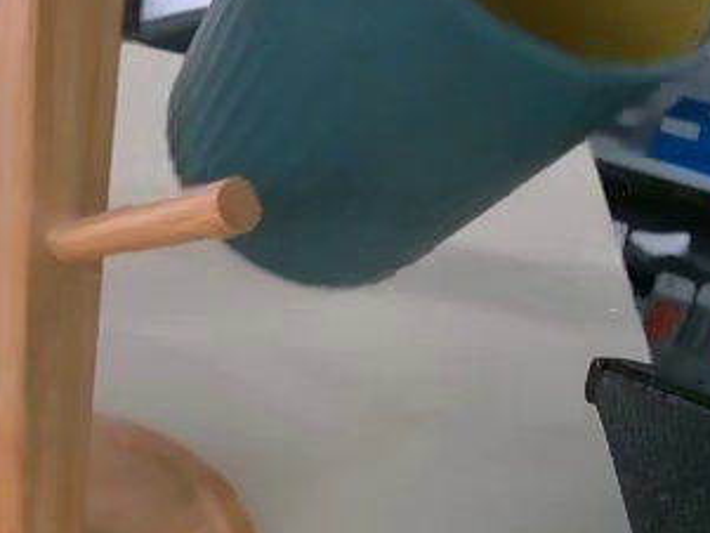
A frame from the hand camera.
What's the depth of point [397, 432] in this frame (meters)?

approx. 0.347 meters

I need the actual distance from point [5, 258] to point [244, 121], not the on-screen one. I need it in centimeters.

approx. 5.9 centimeters

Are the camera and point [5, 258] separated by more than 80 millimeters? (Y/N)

Y

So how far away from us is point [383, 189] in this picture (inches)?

approx. 7.6 inches

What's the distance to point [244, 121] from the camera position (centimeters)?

approx. 20.0 centimeters

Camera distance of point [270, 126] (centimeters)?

approx. 19.5 centimeters

